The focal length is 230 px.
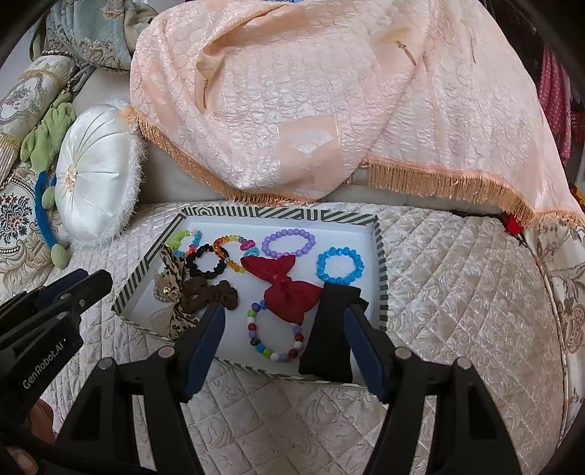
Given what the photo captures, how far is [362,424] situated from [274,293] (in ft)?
0.524

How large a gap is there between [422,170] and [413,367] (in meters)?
0.331

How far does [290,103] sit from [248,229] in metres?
0.220

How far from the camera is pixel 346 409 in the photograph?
0.162 metres

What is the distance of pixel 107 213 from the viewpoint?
0.370 metres

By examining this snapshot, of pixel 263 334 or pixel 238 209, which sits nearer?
pixel 263 334

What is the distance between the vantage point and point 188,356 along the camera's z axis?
2.86 inches

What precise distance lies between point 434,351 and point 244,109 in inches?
17.64

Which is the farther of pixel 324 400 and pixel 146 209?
pixel 146 209

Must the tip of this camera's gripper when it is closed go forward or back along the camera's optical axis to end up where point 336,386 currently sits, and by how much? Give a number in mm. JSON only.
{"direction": "forward", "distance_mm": 41}

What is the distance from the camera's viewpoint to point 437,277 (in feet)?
0.803

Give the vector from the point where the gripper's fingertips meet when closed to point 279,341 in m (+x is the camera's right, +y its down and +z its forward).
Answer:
(-0.004, 0.060, 0.091)

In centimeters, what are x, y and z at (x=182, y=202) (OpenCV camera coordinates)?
(-25.6, -12.1, 52.4)

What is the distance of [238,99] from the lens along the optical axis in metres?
0.330

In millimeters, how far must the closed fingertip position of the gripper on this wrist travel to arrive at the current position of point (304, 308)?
105

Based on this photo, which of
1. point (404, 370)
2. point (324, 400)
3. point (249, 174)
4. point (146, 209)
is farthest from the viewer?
point (146, 209)

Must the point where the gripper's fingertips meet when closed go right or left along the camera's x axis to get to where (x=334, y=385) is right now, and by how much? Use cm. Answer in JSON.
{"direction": "right", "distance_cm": 4.2}

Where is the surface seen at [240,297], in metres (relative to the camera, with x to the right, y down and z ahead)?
(-0.052, 0.059, 0.267)

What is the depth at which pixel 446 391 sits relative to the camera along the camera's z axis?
0.052 metres

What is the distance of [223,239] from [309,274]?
0.475 feet

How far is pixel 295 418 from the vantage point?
163mm

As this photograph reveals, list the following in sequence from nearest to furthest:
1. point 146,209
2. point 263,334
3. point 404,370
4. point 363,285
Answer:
point 404,370, point 263,334, point 363,285, point 146,209

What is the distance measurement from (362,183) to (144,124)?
466 mm

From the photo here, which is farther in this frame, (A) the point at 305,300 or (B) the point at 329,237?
(B) the point at 329,237

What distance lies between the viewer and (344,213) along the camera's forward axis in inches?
12.06

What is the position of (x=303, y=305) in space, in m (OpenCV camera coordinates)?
(0.022, 0.059, 0.230)

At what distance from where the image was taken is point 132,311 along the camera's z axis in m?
0.266
